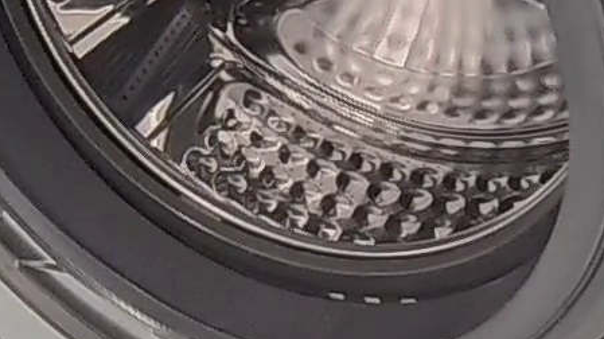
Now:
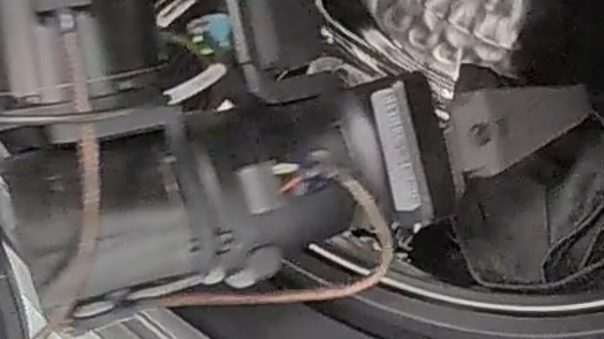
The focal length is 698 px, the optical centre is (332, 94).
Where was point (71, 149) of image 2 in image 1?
moved
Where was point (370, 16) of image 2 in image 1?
[276, 42]
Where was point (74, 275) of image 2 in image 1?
moved
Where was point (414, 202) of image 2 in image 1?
moved
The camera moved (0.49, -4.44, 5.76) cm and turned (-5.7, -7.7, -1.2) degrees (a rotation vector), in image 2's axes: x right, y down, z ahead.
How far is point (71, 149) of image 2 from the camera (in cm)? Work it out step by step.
In image 1: it moved, so can't triangulate
Estimated depth ≈ 20.2 cm
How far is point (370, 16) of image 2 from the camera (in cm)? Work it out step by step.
In image 1: (276, 42)
Lens distortion: small
Corrected for the turn = (276, 42) rotated by (5.7, 7.7, 1.2) degrees = (372, -29)
Disparity in y = -29 − 16 = -45 px
Pixels from centre = -29 − 94 = -123 px
Depth = (focal length × move down − pixels from centre × move ahead) ÷ disparity = (698 × (-4.44) − (-123) × 5.76) ÷ (-45) = (-3099.12 − (-708.48)) ÷ (-45) = -2390.64 ÷ (-45) = 53.1 cm
